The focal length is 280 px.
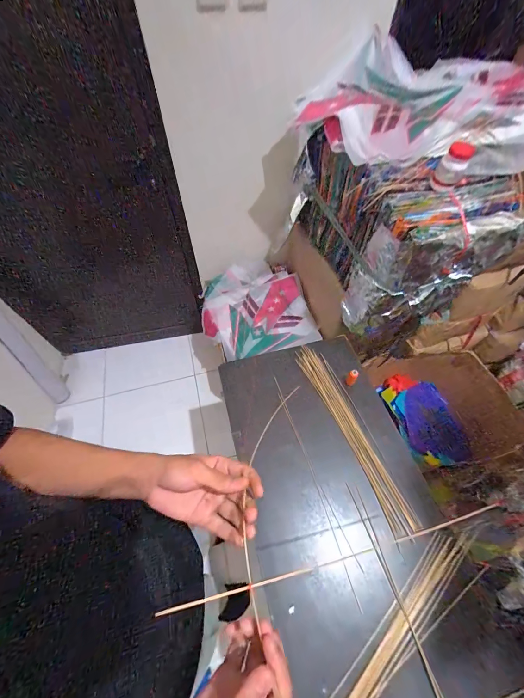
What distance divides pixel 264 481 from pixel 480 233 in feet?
2.56

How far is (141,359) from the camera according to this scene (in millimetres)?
1677

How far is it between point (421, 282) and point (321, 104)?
553 millimetres

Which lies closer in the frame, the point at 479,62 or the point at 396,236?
the point at 396,236

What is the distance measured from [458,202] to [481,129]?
18.1 centimetres

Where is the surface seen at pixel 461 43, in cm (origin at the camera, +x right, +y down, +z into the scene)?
(61.0, -93.3, 84.3)

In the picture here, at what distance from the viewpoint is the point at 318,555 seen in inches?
21.40

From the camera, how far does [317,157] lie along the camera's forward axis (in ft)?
2.98

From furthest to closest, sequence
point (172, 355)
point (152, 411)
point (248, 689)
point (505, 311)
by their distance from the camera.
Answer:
1. point (172, 355)
2. point (152, 411)
3. point (505, 311)
4. point (248, 689)

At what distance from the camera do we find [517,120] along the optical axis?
647 mm

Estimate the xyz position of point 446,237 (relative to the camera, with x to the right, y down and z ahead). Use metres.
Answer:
(0.424, -0.257, 0.637)

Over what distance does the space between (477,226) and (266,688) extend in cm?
89.0

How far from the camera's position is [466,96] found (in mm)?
752

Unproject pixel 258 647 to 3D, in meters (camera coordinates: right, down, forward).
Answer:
(-0.004, 0.323, 0.298)

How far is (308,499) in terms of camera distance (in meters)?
0.60

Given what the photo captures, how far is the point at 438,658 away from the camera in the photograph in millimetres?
601

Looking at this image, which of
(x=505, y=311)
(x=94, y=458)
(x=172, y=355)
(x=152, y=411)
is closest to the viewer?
(x=94, y=458)

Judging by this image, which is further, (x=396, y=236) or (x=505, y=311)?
(x=505, y=311)

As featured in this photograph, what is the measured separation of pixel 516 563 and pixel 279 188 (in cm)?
128.4

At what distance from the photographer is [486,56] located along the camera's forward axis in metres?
0.86

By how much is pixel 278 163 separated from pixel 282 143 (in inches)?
3.11

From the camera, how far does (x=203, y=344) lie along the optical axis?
169.8 centimetres

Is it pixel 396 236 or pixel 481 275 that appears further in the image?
pixel 481 275
